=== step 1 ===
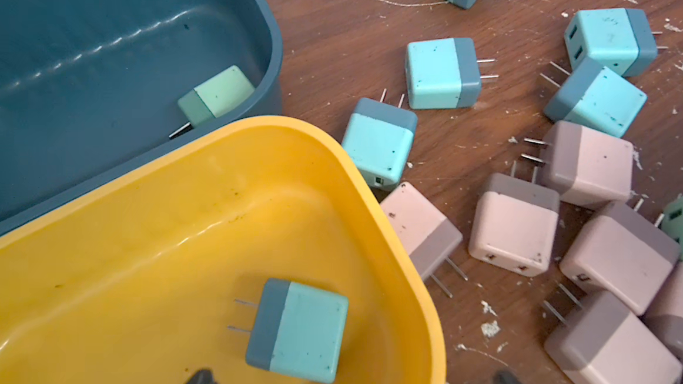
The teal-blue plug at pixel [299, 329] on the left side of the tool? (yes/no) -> yes
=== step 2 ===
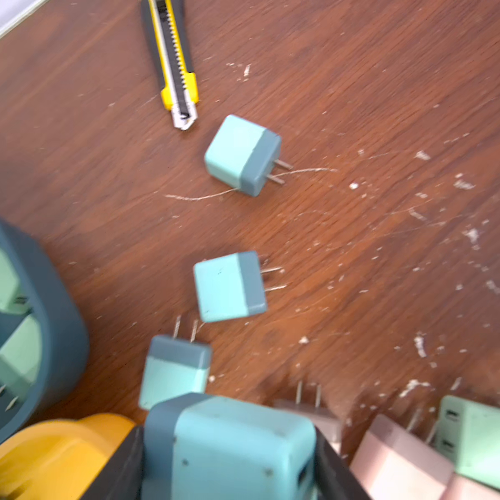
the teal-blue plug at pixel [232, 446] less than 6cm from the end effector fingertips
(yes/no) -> yes
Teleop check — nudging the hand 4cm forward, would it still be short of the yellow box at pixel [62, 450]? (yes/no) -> yes
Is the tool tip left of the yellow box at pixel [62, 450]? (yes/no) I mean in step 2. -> no
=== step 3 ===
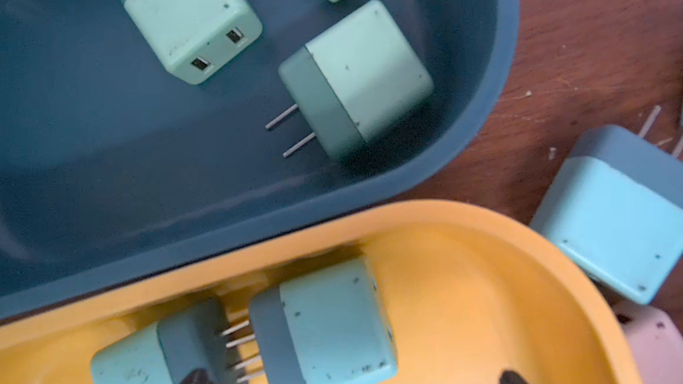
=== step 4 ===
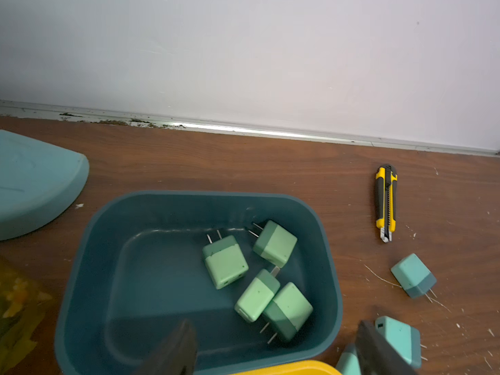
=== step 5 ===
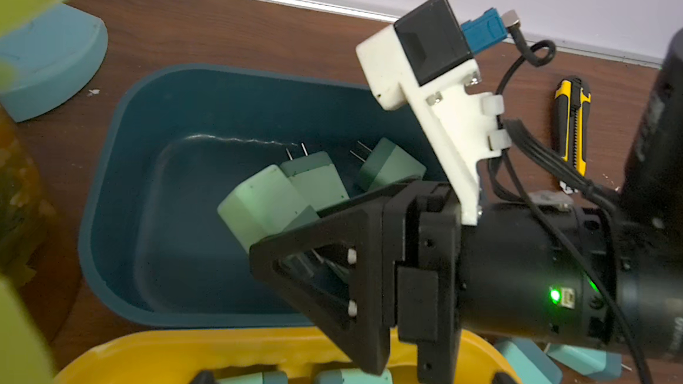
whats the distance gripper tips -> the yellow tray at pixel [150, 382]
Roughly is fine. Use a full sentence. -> The Euclidean distance from the gripper fingertips to the yellow tray at pixel [150, 382] is 18cm.
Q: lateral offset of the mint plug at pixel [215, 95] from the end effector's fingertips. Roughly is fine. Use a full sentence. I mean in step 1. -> The left/right gap between the gripper fingers and the mint plug at pixel [215, 95] measures 9cm to the left.
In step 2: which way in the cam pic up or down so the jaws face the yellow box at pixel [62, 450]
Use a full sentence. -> Judging by the wrist camera, the tool tip reaches alignment with the yellow box at pixel [62, 450] by moving down.
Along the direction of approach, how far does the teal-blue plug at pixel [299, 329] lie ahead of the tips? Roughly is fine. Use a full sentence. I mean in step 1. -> The remaining forward travel before the fingers are even with the teal-blue plug at pixel [299, 329] is 8cm.
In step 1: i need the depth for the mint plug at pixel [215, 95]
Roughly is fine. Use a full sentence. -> The distance from the camera to the mint plug at pixel [215, 95] comes out to 26cm.
